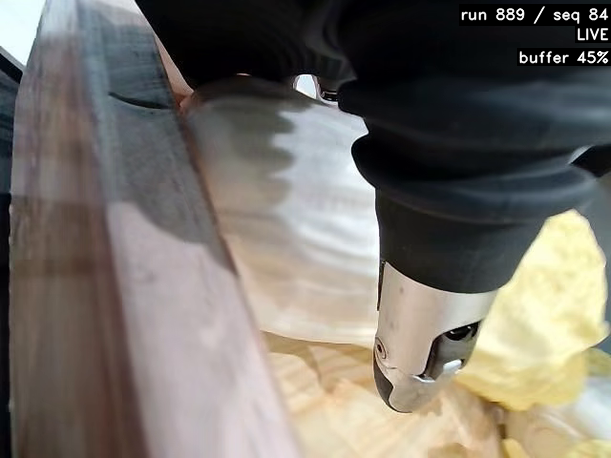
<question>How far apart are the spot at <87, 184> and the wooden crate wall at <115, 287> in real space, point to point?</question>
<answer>29 mm.</answer>
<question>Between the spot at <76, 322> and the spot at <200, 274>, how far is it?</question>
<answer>25 mm.</answer>
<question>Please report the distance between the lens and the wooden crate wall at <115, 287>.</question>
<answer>57 mm.</answer>
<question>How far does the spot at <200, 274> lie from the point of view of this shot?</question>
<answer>64 mm.</answer>
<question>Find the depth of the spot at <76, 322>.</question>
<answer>59 mm.</answer>
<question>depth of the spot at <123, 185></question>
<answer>69 mm.</answer>
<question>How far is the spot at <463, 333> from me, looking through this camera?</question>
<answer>70 mm.</answer>
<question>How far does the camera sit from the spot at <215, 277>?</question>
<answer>65 mm.</answer>
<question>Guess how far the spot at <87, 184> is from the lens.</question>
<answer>69 mm.</answer>
